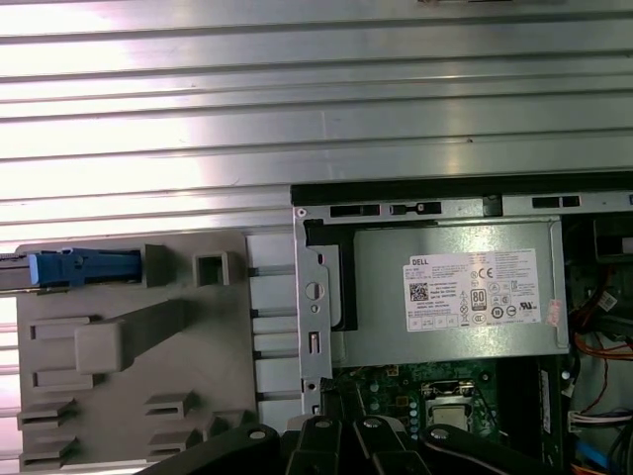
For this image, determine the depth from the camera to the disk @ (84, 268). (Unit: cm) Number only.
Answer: 25.3
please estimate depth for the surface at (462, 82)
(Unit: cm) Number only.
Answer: 38.7
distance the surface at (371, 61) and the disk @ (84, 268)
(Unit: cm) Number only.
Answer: 31.3
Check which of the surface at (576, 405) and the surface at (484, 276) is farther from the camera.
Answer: surface at (576, 405)
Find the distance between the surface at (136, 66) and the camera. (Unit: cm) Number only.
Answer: 37.9
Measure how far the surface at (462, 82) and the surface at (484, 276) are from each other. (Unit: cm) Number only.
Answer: 24.9
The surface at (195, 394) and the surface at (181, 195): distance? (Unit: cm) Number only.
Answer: 18.9
